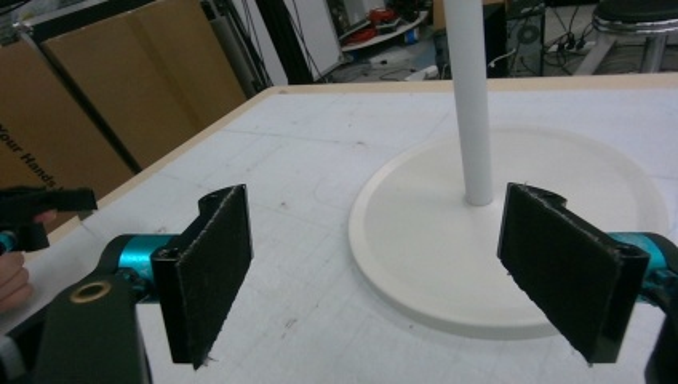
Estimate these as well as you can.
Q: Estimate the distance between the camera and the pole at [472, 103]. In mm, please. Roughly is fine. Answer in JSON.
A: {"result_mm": 210}
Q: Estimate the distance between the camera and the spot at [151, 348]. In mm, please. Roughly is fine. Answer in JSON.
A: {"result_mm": 266}
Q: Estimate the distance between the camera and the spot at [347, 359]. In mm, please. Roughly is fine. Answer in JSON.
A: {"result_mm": 211}
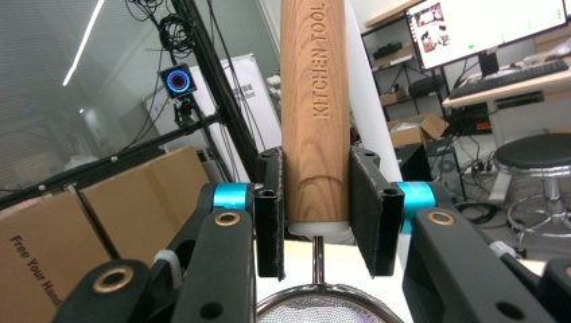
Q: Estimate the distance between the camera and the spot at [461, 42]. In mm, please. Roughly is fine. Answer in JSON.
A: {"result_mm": 1412}
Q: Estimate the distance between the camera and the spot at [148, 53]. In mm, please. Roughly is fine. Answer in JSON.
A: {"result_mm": 2306}
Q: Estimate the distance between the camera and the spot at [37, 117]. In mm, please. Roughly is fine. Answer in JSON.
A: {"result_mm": 1847}
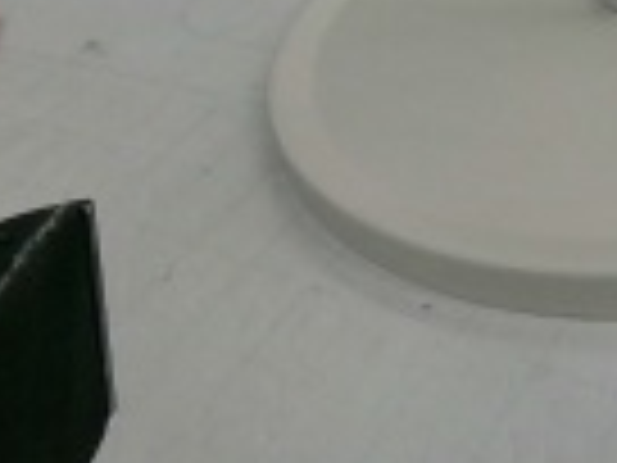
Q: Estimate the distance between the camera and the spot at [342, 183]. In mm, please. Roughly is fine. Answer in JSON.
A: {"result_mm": 238}
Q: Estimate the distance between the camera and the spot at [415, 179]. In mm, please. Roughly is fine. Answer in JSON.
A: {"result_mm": 232}
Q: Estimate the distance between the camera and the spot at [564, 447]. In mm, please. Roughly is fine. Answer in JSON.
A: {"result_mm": 180}
